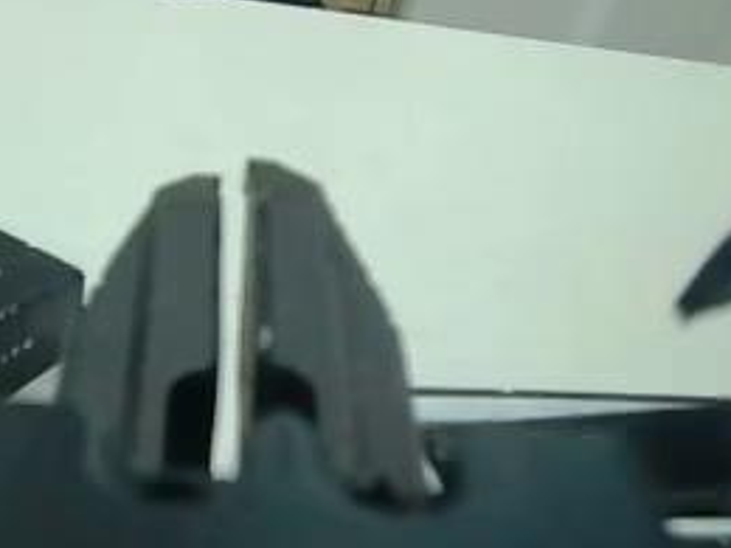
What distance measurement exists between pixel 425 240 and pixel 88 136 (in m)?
0.157

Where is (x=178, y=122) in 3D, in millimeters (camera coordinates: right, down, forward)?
(-91, -75, 399)

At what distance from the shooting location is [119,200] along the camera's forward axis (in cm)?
31.6

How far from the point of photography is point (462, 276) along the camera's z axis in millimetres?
331

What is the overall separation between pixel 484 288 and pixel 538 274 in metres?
0.032

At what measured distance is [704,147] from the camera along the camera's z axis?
548mm

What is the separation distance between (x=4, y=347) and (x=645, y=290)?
25.9 centimetres

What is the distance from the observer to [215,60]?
495mm

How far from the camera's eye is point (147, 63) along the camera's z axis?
18.27 inches

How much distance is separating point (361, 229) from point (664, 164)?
23.5 centimetres

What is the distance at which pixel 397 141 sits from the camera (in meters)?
0.439

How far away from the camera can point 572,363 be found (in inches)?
11.63

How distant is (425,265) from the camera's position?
0.331 meters

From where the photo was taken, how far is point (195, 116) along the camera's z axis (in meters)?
0.412

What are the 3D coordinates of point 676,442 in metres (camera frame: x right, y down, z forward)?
(0.076, 0.042, 0.223)

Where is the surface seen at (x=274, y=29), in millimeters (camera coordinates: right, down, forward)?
(-63, -171, 575)
